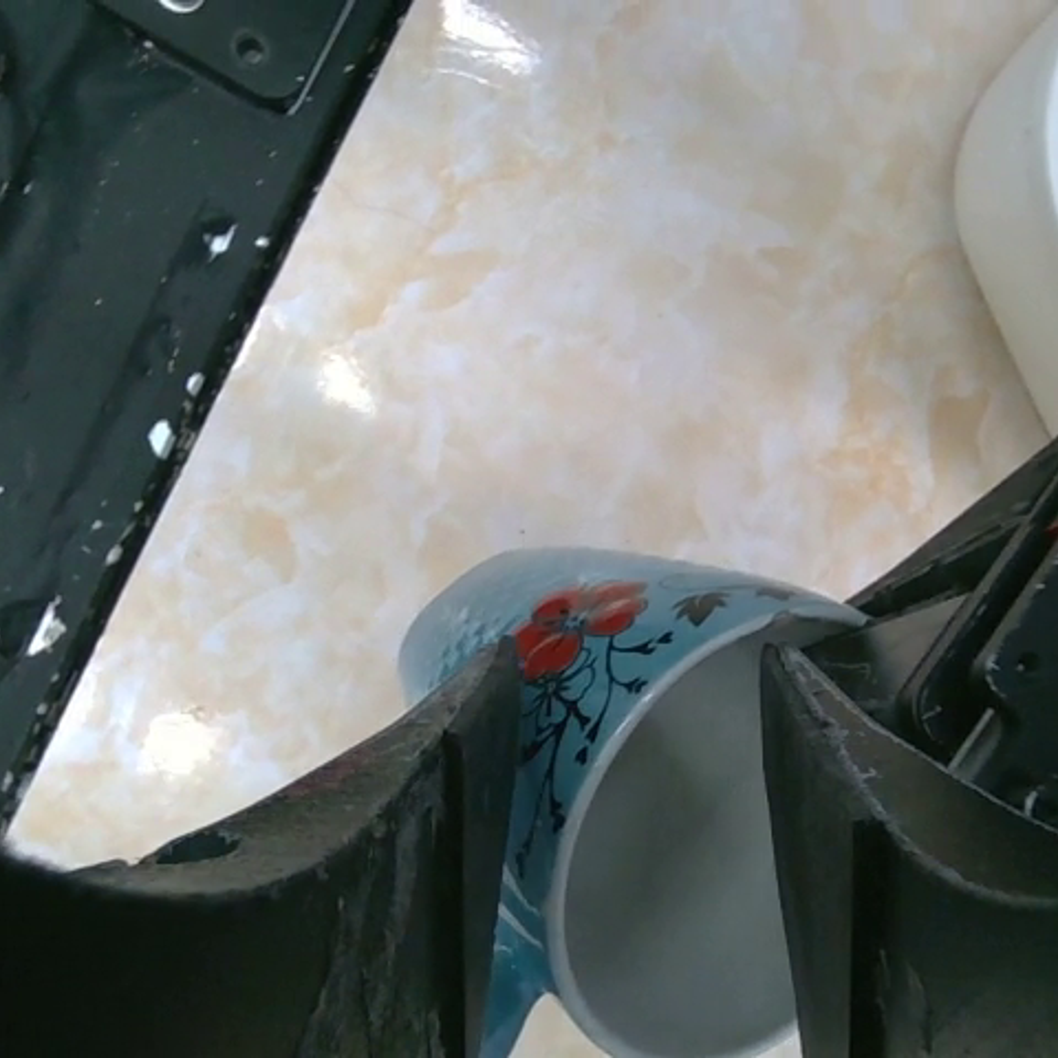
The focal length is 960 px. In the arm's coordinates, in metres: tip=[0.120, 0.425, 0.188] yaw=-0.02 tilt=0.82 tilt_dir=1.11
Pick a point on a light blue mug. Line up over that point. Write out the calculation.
Light blue mug: at (668, 761)
Where the gripper would land: (640, 666)
Error right in the image: about 0.011 m
Error up in the image: about -0.022 m
Image right, in the arm's axes = (cos(yaw), sin(yaw)) = (cos(-0.02), sin(-0.02)) = (1.000, -0.020)
Image up, in the arm's axes = (-sin(yaw), cos(yaw)) = (0.020, 1.000)
Move = error right * image right + error up * image up = 0.011 * (1.000, -0.020) + (-0.022) * (0.020, 1.000) = (0.011, -0.022) m
Target = tip + move = (0.120, 0.425) + (0.011, -0.022) = (0.131, 0.403) m
Distance to move = sqrt(0.011^2 + (-0.022)^2) = 0.025 m
Already lined up (within 0.02 m)? 0.025 >= 0.02, so no
